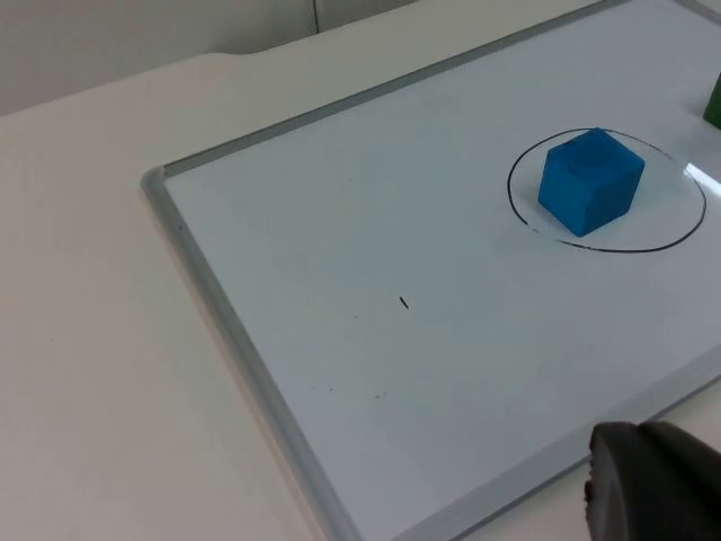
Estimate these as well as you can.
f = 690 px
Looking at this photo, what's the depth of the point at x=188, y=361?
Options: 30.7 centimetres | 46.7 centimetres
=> 46.7 centimetres
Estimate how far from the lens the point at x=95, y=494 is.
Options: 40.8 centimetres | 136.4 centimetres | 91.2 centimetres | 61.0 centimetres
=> 40.8 centimetres
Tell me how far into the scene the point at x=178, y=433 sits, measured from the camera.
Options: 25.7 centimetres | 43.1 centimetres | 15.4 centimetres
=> 43.1 centimetres
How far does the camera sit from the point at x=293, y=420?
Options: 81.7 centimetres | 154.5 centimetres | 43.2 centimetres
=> 43.2 centimetres
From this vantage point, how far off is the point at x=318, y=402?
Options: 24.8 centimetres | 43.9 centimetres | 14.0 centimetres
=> 43.9 centimetres
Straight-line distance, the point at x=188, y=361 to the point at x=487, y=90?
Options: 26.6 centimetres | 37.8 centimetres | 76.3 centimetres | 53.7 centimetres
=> 37.8 centimetres
